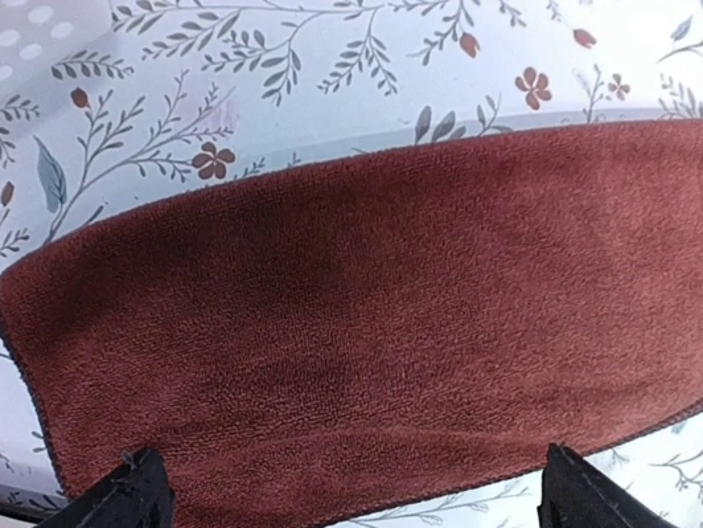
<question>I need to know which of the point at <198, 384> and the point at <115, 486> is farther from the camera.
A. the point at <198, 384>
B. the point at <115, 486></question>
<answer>A</answer>
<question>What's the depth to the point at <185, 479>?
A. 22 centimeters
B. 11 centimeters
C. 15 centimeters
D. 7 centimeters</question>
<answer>C</answer>
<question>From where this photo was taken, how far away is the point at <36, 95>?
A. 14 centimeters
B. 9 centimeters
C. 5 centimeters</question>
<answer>A</answer>
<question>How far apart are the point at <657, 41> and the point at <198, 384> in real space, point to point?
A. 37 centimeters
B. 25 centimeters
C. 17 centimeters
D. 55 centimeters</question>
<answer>B</answer>
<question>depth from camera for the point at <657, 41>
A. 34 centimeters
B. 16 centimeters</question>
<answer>B</answer>
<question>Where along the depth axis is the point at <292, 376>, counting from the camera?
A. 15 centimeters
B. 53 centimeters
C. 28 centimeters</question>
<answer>A</answer>
